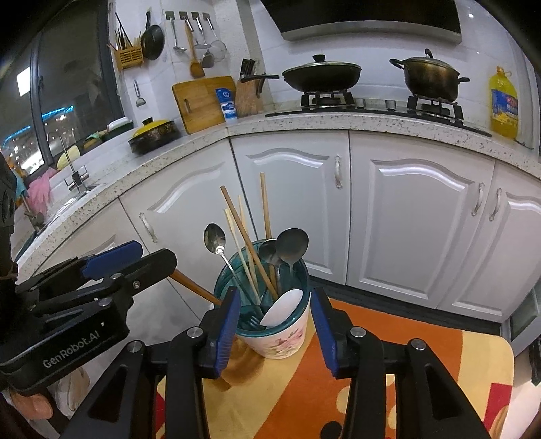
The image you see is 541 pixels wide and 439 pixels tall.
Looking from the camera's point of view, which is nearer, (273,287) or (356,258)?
(273,287)

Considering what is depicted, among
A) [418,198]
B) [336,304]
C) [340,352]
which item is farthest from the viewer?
[418,198]

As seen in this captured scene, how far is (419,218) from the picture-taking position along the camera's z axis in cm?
51.6

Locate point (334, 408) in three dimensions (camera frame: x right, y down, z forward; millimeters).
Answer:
(83, 225, 200)

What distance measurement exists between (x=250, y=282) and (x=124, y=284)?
0.206m

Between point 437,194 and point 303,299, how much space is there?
514mm

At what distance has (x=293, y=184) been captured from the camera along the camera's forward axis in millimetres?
711

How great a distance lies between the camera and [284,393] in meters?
0.234

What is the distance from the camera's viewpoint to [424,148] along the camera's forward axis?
15.39 inches

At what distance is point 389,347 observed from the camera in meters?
0.068

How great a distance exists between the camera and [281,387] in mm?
242

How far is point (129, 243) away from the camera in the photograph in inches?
5.81

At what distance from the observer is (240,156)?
2.478 feet

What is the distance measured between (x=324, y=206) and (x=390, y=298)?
1.724 feet

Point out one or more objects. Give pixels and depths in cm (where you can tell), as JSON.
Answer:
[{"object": "white spoon", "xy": [282, 307], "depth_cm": 20.0}, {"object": "teal-rimmed floral holder cup", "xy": [287, 337], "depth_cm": 22.2}, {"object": "wooden-handled utensil", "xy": [196, 286], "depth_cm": 20.6}, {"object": "sink tap", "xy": [73, 169]}]

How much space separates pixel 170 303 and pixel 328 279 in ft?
2.217

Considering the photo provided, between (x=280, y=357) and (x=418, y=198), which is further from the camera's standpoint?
(x=418, y=198)

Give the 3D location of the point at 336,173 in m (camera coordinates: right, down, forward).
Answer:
(0.189, -0.195, 0.570)
